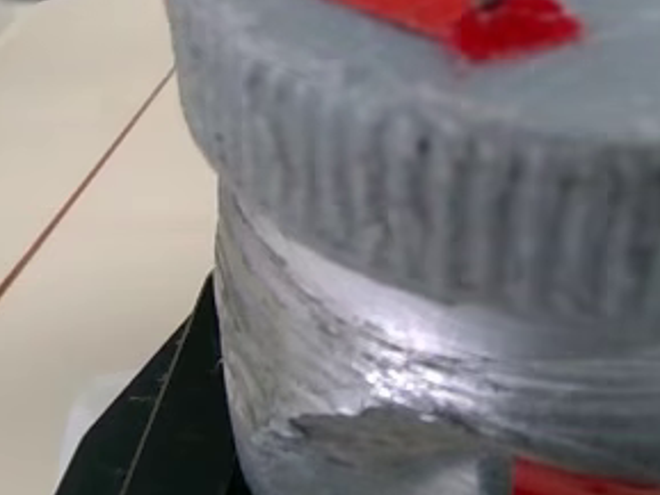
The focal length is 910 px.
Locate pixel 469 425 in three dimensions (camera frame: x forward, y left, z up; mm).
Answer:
(53, -8, -10)

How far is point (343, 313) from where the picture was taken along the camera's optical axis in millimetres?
54

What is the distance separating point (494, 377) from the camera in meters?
0.052

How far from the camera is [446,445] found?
0.054 metres

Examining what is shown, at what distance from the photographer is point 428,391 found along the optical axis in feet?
0.175

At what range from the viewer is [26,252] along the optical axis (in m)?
0.337

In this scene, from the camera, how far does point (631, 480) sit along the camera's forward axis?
0.170 ft

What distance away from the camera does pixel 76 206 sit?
35.6 centimetres

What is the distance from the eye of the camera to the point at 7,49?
466mm

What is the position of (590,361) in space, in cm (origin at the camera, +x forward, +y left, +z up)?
(5.0, -1.5, -0.7)

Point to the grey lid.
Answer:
[645,55]
